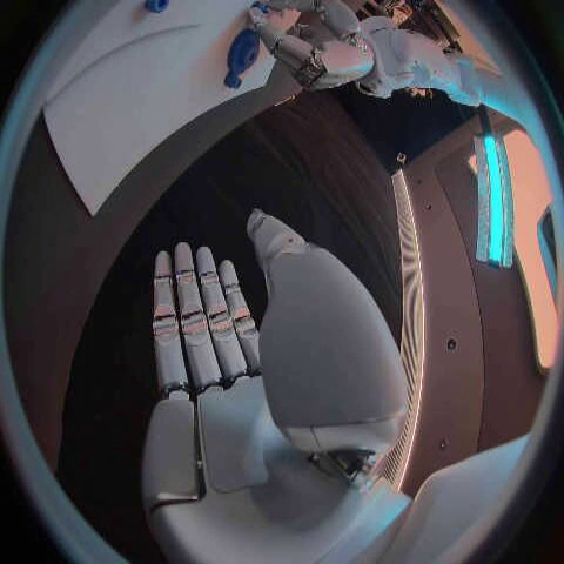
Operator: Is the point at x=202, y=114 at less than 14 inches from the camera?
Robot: yes
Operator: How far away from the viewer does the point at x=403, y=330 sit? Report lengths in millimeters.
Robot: 1357
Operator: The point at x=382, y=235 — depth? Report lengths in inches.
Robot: 55.0
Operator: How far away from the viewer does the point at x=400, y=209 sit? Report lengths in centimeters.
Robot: 187.0
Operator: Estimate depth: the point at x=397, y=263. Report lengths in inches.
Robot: 60.5
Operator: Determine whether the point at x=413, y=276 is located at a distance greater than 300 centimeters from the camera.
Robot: no
